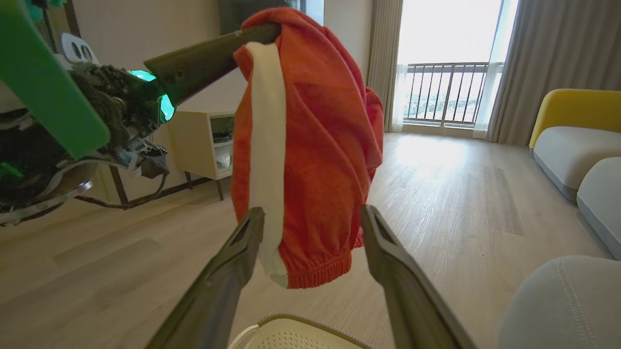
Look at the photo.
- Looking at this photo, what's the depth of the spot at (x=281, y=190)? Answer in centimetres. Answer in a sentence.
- The camera sees the spot at (x=281, y=190) at a depth of 12.8 centimetres.
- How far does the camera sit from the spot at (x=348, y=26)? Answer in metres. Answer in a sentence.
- The spot at (x=348, y=26) has a depth from the camera of 2.841 metres.
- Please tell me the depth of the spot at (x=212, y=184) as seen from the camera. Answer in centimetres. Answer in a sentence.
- From the lens, the spot at (x=212, y=184) is about 165.2 centimetres away.
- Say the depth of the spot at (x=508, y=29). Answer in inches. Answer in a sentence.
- Along the camera's viewing axis, the spot at (x=508, y=29) is 104.0 inches out.
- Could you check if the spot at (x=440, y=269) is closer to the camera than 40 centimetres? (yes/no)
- No.
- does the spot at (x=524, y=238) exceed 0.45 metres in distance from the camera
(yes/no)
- Yes.
